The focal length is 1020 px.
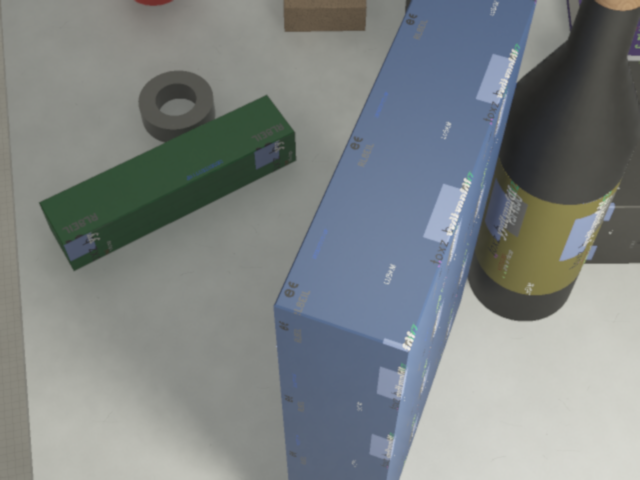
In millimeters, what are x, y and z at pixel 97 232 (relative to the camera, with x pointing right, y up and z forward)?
(-156, 5, 716)

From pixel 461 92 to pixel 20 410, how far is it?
121.1 centimetres

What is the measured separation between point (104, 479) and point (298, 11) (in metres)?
0.402

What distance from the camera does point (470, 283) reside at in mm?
727

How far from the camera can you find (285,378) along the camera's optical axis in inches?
17.46

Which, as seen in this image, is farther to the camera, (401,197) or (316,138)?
(316,138)

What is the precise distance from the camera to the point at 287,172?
782mm

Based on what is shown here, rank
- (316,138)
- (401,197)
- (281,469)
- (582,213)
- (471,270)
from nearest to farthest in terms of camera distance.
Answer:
(401,197), (582,213), (281,469), (471,270), (316,138)

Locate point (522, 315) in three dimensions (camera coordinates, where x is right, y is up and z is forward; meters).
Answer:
(0.140, -0.052, 0.708)

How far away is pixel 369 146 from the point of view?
0.425 m

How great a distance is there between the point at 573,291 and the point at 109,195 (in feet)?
1.107

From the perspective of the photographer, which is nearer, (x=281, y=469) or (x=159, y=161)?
(x=281, y=469)

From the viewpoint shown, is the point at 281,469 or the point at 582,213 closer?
the point at 582,213

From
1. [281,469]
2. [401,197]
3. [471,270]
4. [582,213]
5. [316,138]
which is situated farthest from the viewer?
[316,138]

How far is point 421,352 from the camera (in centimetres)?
45.5

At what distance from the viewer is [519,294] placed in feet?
2.244

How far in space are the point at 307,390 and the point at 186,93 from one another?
421mm

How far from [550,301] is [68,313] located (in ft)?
1.099

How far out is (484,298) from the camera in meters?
0.715

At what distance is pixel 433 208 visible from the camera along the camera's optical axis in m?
0.409

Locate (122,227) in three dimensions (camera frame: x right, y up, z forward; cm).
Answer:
(-14.1, 0.9, 72.8)

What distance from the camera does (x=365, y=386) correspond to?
1.373 feet

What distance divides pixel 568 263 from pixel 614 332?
91 millimetres
